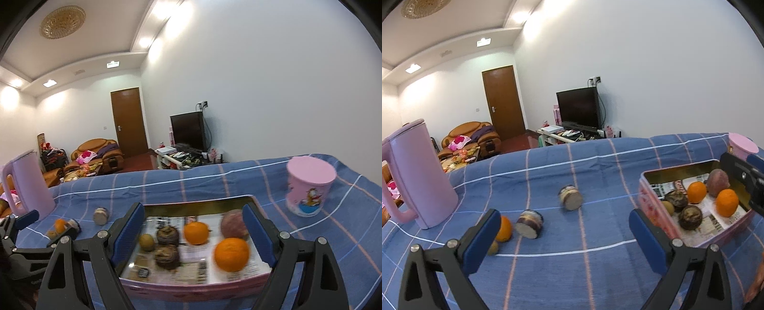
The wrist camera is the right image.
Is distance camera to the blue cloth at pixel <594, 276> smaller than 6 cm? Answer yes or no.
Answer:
no
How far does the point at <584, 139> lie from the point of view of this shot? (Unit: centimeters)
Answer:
154.5 cm
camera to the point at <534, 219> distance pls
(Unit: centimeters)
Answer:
19.1 cm
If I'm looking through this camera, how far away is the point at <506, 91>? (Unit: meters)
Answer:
3.722 m
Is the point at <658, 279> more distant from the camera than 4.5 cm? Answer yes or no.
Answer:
yes
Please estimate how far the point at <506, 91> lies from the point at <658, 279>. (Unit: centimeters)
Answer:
449.9 cm
